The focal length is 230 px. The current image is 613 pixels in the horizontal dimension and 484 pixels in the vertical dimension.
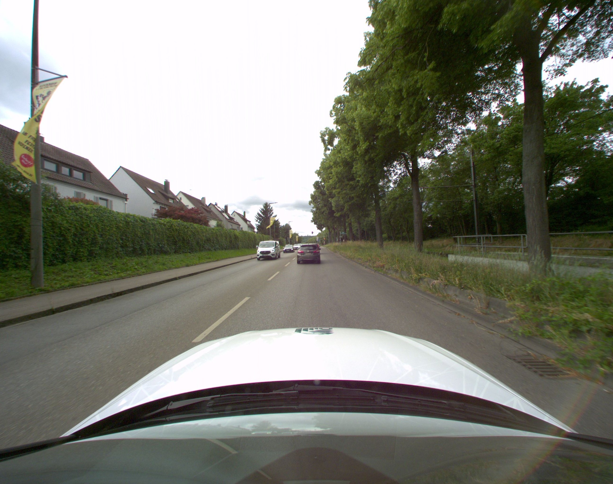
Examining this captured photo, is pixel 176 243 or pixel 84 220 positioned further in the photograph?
pixel 176 243

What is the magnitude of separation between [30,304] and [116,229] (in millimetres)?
8256

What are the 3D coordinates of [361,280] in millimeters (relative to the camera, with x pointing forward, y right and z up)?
(9037, 2017, -1563)

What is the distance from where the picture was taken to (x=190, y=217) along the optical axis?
1134 inches

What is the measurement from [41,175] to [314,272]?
443 inches

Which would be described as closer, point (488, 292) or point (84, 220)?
point (488, 292)

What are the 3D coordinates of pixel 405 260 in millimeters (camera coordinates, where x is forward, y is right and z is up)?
(9619, 3966, -803)

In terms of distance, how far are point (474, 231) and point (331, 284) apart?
33934 mm

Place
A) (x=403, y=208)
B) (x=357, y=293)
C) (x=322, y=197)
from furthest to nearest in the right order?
(x=403, y=208) > (x=322, y=197) > (x=357, y=293)

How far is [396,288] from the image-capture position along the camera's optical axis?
292 inches

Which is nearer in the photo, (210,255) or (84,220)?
(84,220)

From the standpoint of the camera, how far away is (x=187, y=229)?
21.4 meters

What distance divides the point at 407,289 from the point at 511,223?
25.8 m

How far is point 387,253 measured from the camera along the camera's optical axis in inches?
467

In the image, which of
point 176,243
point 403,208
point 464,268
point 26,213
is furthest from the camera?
point 403,208

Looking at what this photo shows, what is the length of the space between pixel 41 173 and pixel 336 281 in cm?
1139

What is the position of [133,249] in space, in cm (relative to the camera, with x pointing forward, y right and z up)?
(1521, -1177, -57)

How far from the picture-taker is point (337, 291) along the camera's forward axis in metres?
7.12

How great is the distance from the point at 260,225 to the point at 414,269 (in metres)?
72.5

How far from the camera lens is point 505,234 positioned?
8.61m

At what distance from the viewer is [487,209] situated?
82.8 ft

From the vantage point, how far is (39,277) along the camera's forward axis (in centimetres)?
804

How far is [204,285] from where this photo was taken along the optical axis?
926 centimetres
